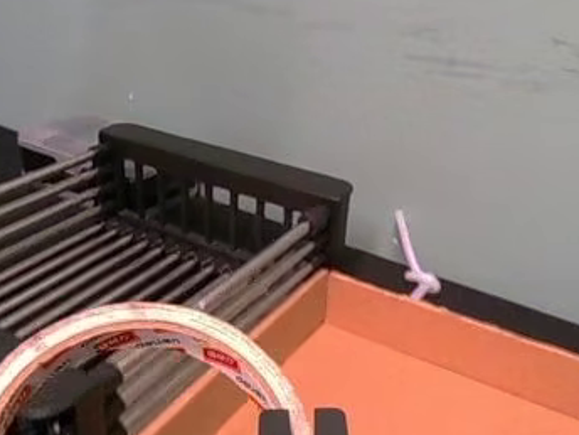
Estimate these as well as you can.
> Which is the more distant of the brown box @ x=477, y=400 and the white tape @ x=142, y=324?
The brown box is the farther one.
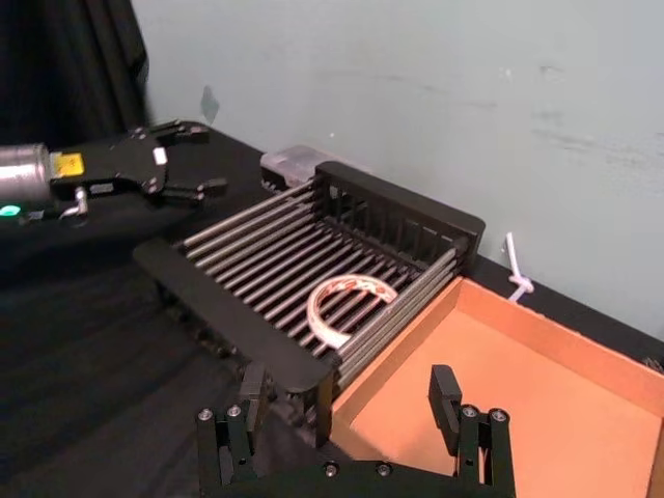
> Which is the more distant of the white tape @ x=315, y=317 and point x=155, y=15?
Point x=155, y=15 is the farther one.
